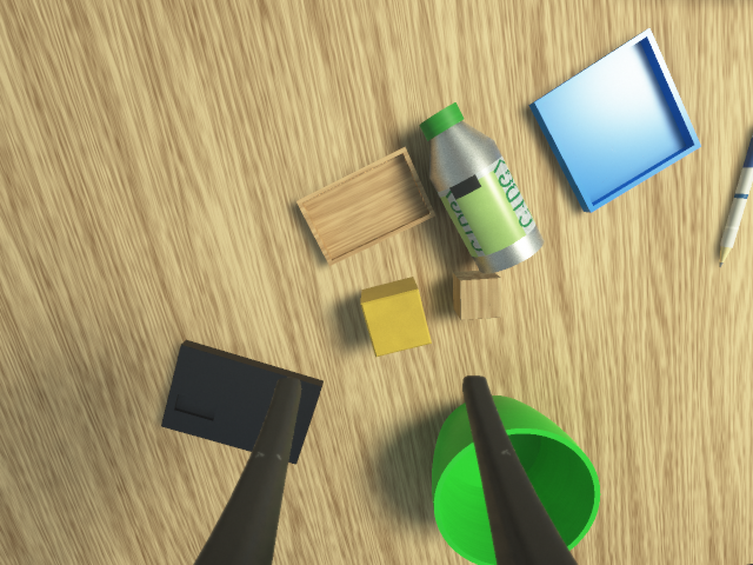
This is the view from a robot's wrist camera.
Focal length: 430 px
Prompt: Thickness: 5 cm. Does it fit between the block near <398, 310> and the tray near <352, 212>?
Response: No

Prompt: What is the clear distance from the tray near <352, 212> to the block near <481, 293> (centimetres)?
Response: 5 cm

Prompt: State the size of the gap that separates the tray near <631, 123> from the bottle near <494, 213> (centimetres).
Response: 4 cm

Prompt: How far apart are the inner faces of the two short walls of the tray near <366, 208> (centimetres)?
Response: 9 cm

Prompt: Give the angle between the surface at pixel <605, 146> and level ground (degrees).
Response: 0 deg

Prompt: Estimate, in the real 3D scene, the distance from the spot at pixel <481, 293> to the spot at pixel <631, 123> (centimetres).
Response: 18 cm

